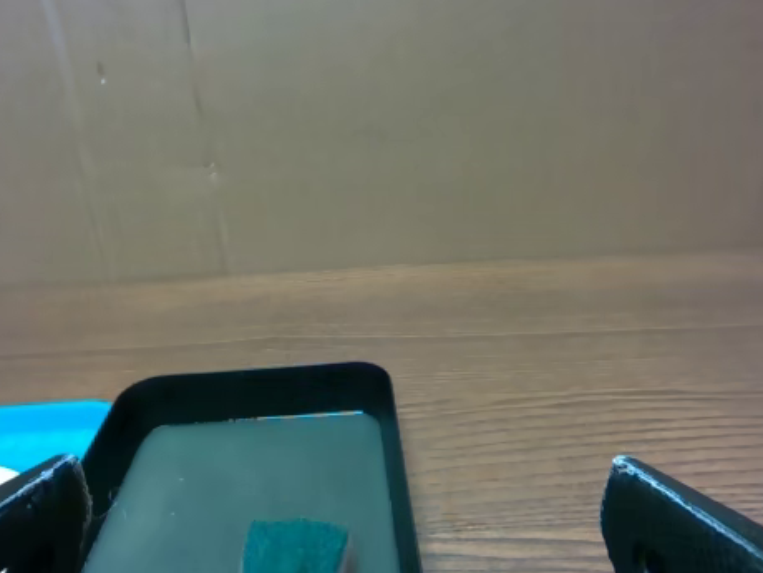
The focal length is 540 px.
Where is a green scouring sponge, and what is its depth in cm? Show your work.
Location: (297, 548)
Edges: (244, 553), (349, 553)
Size in the image = 349 - 244 = 105 px
Real size ~ 5.1 cm
Depth = focal length * real size / size in the image = 540 * 5.1 / 105 = 26.2 cm
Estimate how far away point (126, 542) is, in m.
0.304
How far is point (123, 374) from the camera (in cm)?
46.7
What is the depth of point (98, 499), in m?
0.320
